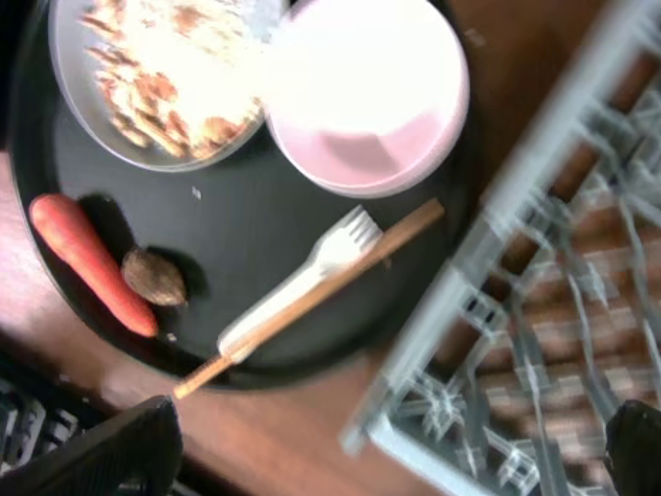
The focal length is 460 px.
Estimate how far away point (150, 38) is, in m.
0.320
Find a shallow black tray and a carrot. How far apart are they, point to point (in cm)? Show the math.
Shallow black tray: at (234, 217), depth ≈ 34.5 cm
Carrot: at (61, 221), depth ≈ 34.6 cm
Difference across the image ≈ 13.3 cm
Depth difference = 34.6 − 34.5 = 0.1 cm
Total distance = √(difference across the image² + depth difference²) = √(13.3² + 0.1²) = 13.3 cm
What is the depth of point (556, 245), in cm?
28.9
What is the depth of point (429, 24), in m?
0.265
